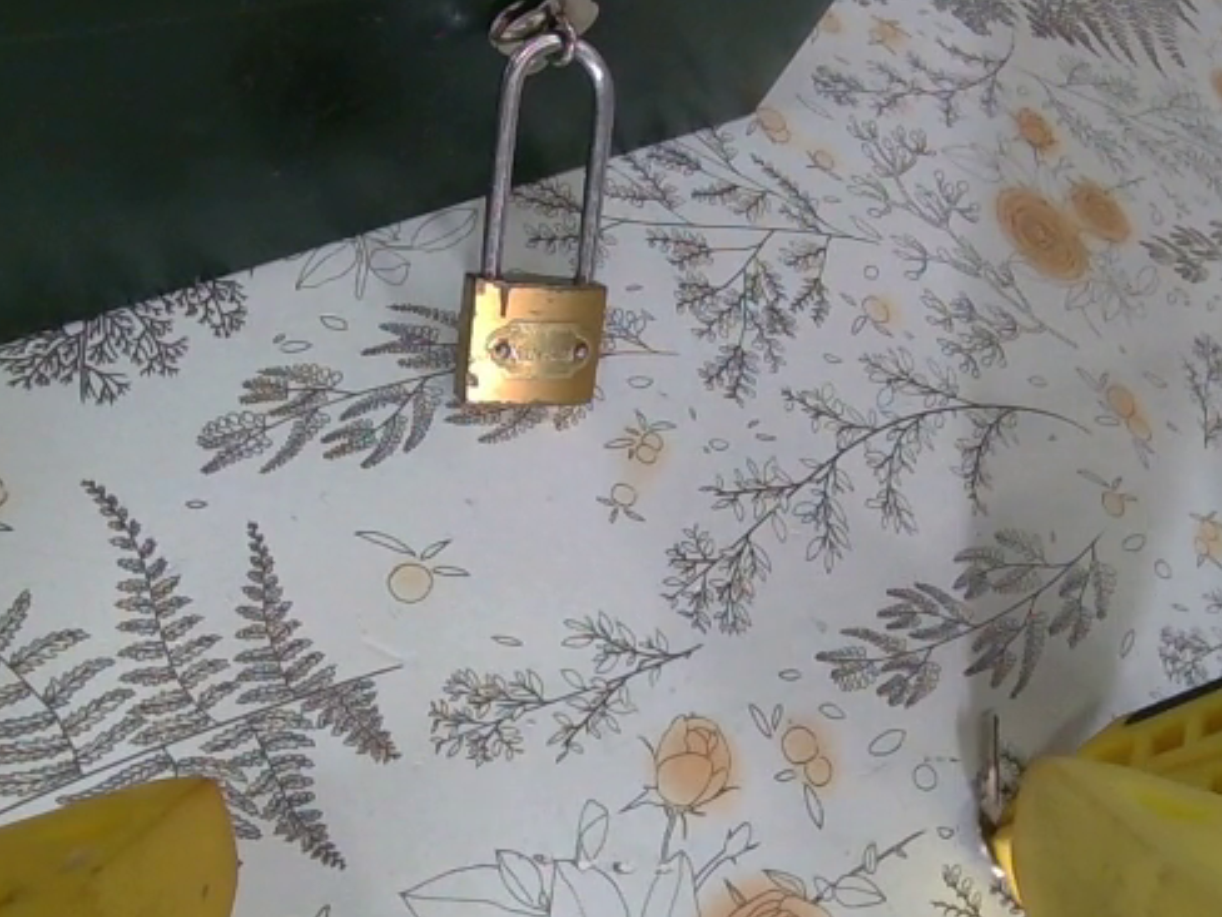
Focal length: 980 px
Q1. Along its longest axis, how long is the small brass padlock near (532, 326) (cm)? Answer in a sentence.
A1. The true length of the small brass padlock near (532, 326), not its pixel size, is 7.1 cm.

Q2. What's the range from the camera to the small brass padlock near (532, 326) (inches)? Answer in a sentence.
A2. In camera coordinates, the small brass padlock near (532, 326) has a depth of 7.8 in.

